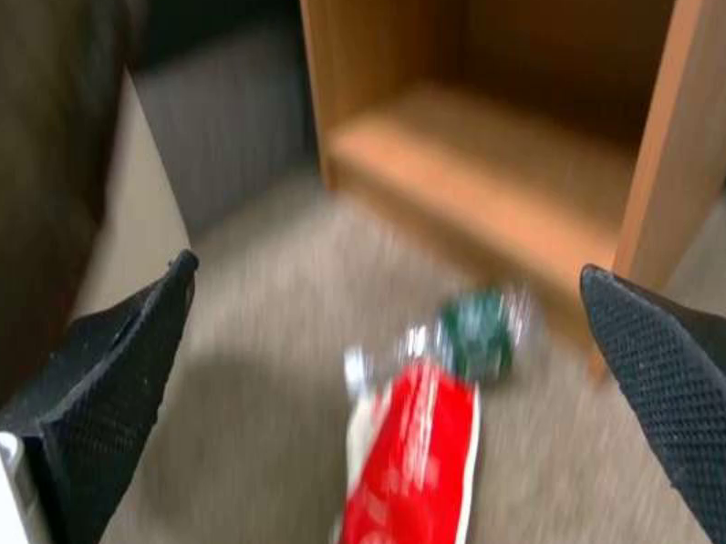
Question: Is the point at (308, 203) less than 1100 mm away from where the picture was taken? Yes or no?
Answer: yes

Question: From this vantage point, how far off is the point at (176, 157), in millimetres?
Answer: The point at (176, 157) sits about 528 mm away.

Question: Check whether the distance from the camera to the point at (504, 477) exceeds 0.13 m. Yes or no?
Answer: yes

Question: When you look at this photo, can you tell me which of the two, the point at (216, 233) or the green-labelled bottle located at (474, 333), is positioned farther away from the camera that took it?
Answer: Probably the point at (216, 233).

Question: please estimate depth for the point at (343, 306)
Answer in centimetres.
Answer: The point at (343, 306) sits about 43.7 cm away.

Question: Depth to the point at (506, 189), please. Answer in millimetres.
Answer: It's roughly 444 mm from the lens.

